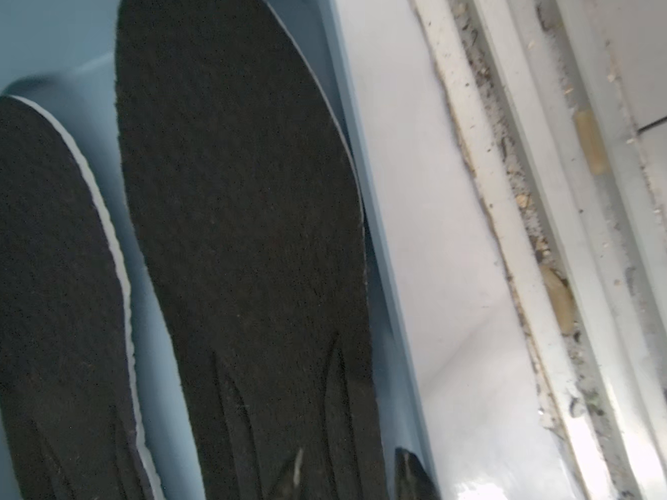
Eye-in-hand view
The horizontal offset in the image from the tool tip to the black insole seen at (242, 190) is 3.5 cm to the left.
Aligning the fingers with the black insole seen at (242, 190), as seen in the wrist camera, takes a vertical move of 6.4 cm up.
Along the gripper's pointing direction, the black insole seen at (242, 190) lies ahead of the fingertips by 4.4 cm.
